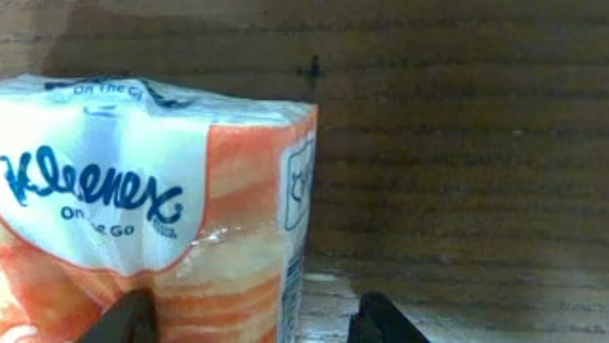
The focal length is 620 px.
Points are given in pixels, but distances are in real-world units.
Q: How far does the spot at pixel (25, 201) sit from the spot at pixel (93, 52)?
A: around 3.4cm
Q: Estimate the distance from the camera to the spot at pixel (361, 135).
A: around 10.2cm
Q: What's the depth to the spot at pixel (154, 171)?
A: around 7.9cm
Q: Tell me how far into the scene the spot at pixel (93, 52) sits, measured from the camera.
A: around 10.5cm
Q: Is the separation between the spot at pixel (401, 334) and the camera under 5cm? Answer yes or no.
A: no
